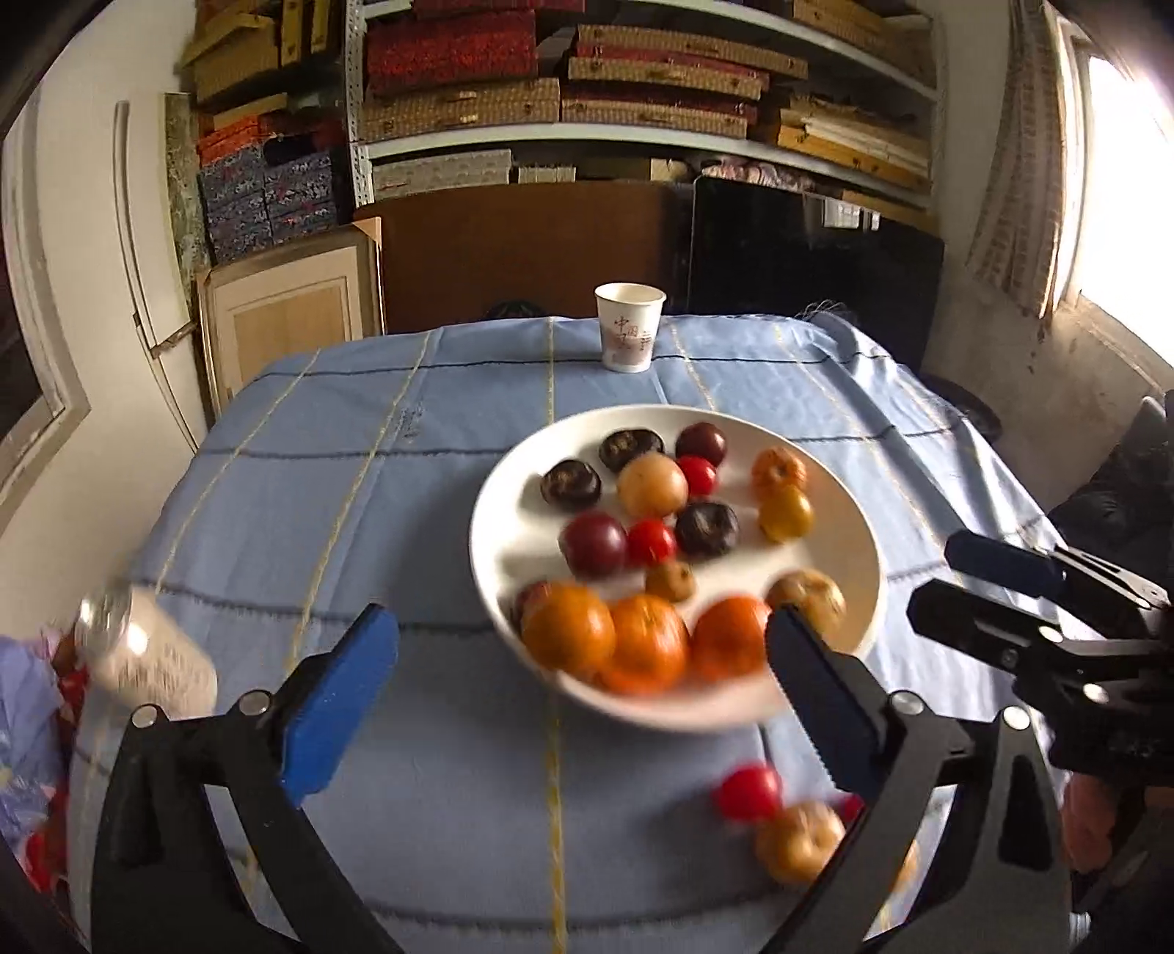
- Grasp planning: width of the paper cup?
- About 6.1 centimetres, judging by the image.
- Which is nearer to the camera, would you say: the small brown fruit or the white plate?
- The small brown fruit is nearer the lens.
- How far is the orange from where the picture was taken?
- 17.7 centimetres, roughly.
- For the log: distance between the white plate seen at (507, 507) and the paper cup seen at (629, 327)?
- It comes to 25.1 centimetres.
